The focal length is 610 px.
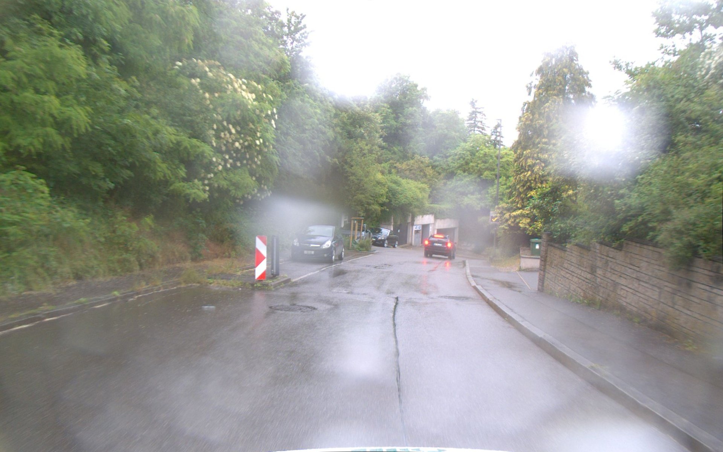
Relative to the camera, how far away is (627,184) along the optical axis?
1034 cm

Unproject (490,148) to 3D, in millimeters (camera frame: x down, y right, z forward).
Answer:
(-8235, 14405, 71311)

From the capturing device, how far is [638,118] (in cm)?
1095

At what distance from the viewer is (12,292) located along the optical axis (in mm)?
9863

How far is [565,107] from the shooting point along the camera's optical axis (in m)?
33.0

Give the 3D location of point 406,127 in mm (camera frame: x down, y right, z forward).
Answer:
(-11283, 4888, 75957)

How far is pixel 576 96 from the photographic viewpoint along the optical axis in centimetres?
3243

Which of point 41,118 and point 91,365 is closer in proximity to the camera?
point 41,118

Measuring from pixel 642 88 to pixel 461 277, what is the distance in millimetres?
10952

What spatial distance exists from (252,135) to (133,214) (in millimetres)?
4319

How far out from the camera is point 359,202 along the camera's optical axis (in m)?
35.4

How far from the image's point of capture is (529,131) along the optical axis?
3328 centimetres

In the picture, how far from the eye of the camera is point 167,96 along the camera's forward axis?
1747 centimetres

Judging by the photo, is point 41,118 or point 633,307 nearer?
point 633,307

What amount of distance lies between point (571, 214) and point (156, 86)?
37.5 feet

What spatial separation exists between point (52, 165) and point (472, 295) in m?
9.83

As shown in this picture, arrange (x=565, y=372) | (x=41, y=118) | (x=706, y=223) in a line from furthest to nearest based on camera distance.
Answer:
(x=41, y=118)
(x=706, y=223)
(x=565, y=372)

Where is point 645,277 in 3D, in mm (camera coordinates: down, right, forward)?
(843, 4444, 9704)

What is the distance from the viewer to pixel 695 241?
804 cm

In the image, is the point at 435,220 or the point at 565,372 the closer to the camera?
the point at 565,372

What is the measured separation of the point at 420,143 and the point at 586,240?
198ft

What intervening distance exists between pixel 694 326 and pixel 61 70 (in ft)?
39.1

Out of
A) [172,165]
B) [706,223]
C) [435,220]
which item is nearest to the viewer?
[706,223]
